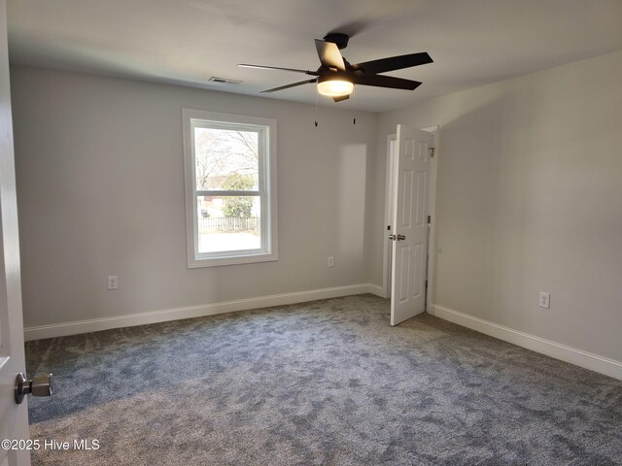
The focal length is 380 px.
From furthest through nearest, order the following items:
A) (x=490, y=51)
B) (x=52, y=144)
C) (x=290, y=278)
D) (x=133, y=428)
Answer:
(x=290, y=278), (x=52, y=144), (x=490, y=51), (x=133, y=428)

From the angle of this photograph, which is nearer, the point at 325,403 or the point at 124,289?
the point at 325,403

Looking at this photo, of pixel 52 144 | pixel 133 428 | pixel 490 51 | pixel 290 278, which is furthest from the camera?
pixel 290 278

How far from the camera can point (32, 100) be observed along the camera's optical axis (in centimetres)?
324

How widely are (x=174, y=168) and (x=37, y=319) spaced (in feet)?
6.15

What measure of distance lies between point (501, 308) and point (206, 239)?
3135 mm

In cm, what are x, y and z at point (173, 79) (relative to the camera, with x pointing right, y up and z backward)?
(-131, 147, -358)

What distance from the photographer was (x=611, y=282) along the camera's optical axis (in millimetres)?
2846

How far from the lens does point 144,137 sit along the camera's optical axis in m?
3.72

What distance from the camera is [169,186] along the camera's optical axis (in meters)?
3.88

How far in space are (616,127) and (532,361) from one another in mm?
1927

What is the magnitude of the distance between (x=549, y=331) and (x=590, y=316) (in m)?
0.36

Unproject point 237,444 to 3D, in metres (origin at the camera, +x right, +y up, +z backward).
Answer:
(-0.40, -1.16, -2.06)

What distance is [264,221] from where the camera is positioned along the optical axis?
178 inches

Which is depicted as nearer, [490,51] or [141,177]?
[490,51]

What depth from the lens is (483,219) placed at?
3.74m

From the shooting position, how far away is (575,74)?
2.98m

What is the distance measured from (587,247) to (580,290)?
36 cm

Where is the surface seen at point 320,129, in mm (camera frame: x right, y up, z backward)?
(116, 1298, -4703)

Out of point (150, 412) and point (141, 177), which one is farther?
point (141, 177)

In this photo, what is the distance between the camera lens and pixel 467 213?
3885mm

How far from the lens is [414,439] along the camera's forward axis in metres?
2.11

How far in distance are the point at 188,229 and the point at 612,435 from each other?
12.3 feet
